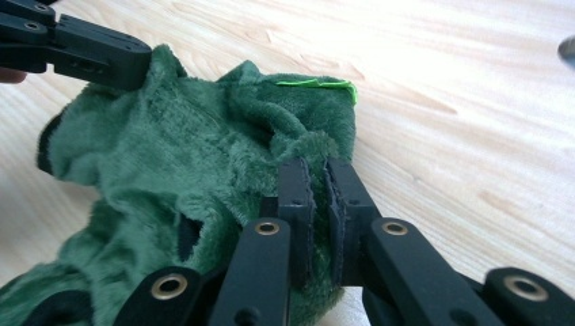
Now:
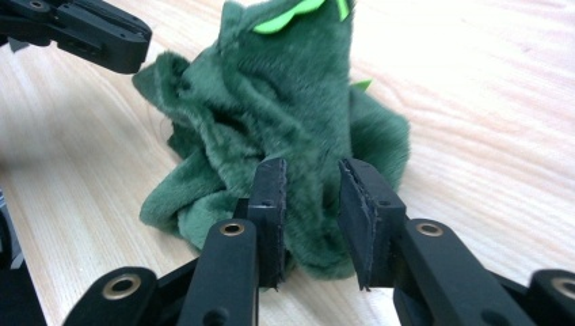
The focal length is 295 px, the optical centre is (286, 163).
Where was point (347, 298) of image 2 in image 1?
out of view
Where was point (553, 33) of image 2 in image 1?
[445, 153]
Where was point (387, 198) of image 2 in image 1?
on the gripper
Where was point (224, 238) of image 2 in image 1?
on the gripper
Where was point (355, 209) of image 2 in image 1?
on the gripper
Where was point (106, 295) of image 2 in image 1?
on the gripper
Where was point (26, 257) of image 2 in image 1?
out of view
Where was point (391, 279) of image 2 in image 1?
on the gripper
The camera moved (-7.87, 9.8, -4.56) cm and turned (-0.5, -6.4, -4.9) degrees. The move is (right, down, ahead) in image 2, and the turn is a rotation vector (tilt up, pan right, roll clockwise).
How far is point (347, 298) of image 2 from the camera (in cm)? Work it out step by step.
Same point in image 1: out of view, so can't triangulate
Depth ≈ 14.3 cm
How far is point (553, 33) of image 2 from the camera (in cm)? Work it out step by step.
Same point in image 1: (445, 153)
Lens distortion: small
With the camera's turn undone = (445, 153) rotated by (0.5, 6.4, 4.9) degrees = (491, 166)
Disparity in y = 166 − 33 = 133 px
Pixels from centre = 166 − 163 = 3 px
Depth = (focal length × move down − pixels from centre × move ahead) ÷ disparity = (295 × 9.8 − 3 × (-4.56)) ÷ 133 = (2891 − (-13.68)) ÷ 133 = 2904.68 ÷ 133 = 21.8 cm
